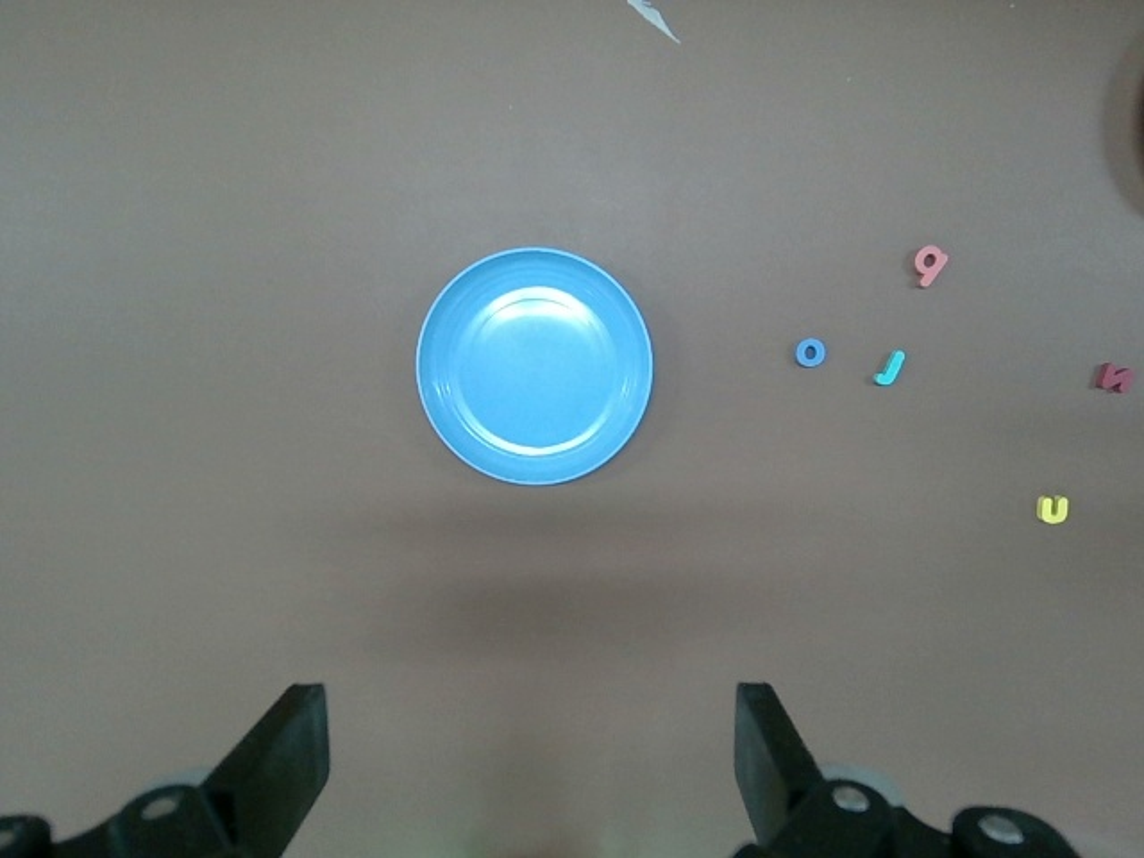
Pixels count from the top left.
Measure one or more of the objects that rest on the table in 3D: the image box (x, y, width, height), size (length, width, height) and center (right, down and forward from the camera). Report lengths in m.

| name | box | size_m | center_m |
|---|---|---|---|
| blue plate | [416, 248, 236, 236] | [0.192, 0.191, 0.018] | [-0.031, -0.052, 0.591] |

